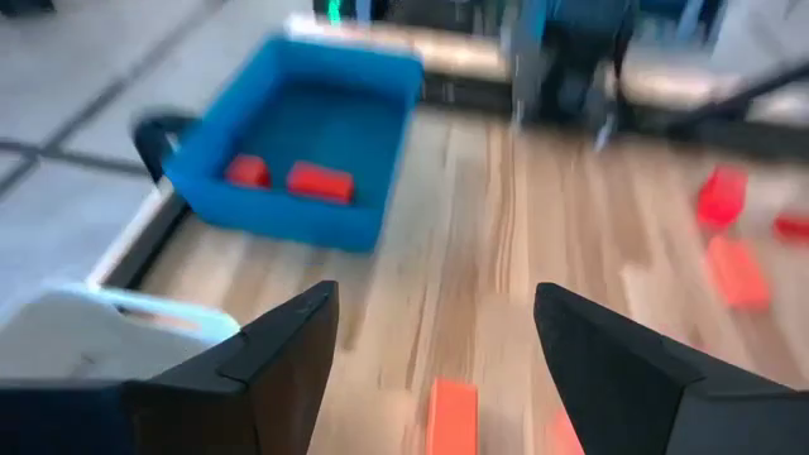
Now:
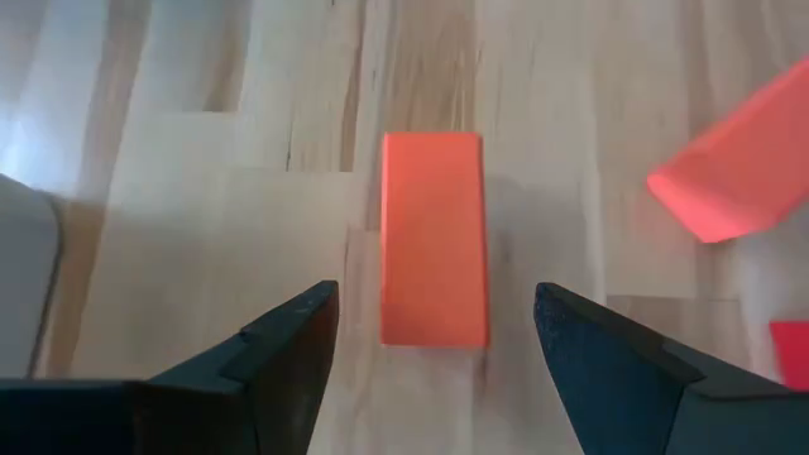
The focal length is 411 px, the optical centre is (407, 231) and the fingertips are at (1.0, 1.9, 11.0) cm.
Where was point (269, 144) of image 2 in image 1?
[370, 370]
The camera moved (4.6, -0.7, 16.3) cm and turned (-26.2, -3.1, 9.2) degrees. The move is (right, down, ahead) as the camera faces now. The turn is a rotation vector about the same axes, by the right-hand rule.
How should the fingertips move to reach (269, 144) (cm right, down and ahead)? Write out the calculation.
Same point in image 1: (370, 370)
Lens distortion: small
Corrected for the turn = (370, 370) rotated by (26.2, 3.1, -9.2) degrees = (401, 180)
Parallax in x = 401 - 269 = 132 px
Pixels from centre = 401 - 407 = -6 px
Depth = (focal length * move right - pixels from centre * move ahead) / parallax = (411 * 4.6 - (-6) * 16.3) / 132 = (1890.6 - (-97.8)) / 132 = 1988.4 / 132 = 15.1 cm
Right of the camera = (x - centre x) * depth / focal length = (269 - 407) * 15.1 / 411 = -5.1 cm
Down from the camera = (y - centre y) * depth / focal length = (144 - 231) * 15.1 / 411 = -3.2 cm
From the fingertips = (right, down, depth) - fingertips = (-5.1, -3.2, 15.1) - (1.0, 1.9, 11.0) = (-6.1, -5.1, 4.1) cm
Between the fingers? no
